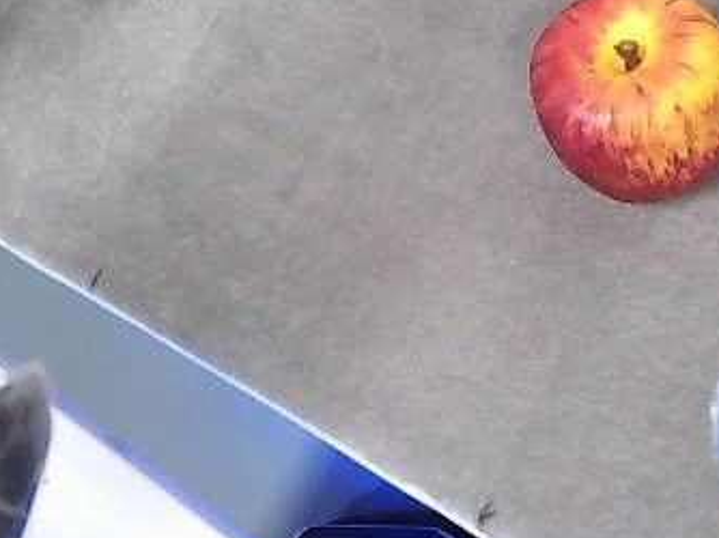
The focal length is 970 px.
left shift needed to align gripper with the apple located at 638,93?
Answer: no
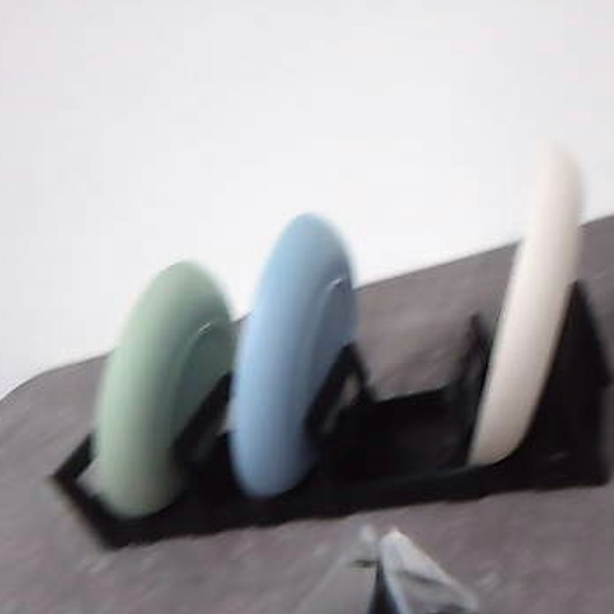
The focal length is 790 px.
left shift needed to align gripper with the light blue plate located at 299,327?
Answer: yes
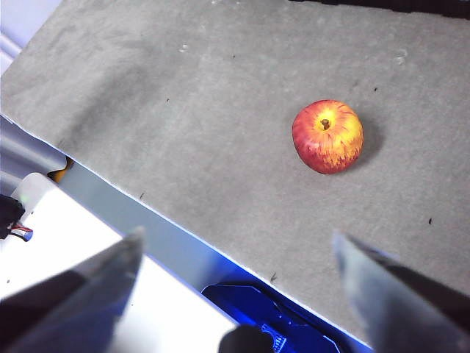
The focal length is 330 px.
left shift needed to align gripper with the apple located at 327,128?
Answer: no
